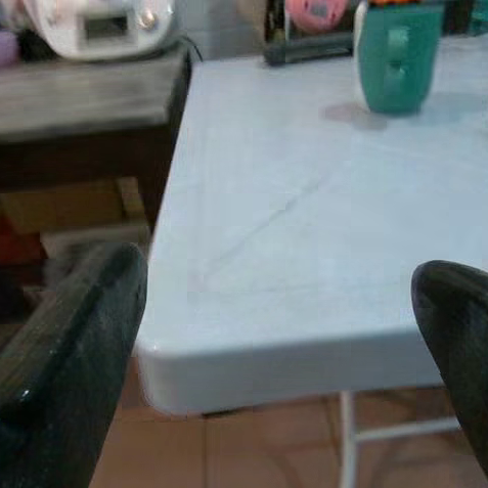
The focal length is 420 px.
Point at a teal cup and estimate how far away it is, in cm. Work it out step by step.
Position in the image: (396, 59)
Endpoints: (357, 48), (433, 63)
Apparent size = √((433 - 357)² + (63 - 48)²) = 77 px
Physical size ≈ 7.4 cm
Distance from the camera = focal length · physical size / apparent size = 420 · 7.4 / 77 = 40.4 cm
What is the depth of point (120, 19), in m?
0.80
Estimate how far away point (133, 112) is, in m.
0.51
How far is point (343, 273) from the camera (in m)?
0.21
